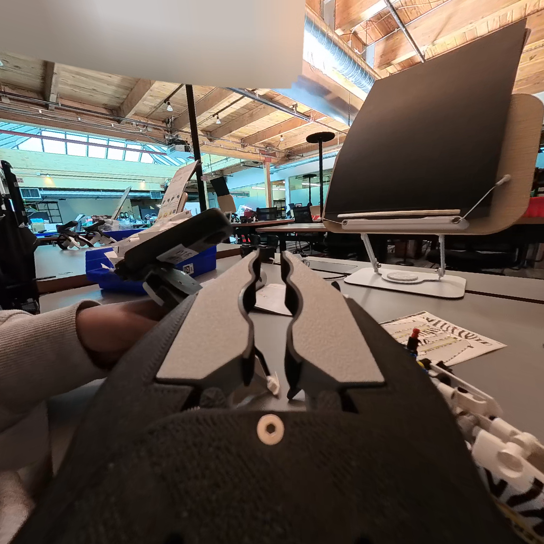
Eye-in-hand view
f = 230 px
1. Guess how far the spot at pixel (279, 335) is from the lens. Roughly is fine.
13 inches.
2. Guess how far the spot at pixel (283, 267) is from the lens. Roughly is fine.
5 inches.
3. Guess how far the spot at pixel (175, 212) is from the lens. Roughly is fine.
50 inches.
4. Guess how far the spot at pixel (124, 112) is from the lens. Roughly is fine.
195 inches.
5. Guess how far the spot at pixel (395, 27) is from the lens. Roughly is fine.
132 inches.
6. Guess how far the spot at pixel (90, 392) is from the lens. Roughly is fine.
9 inches.
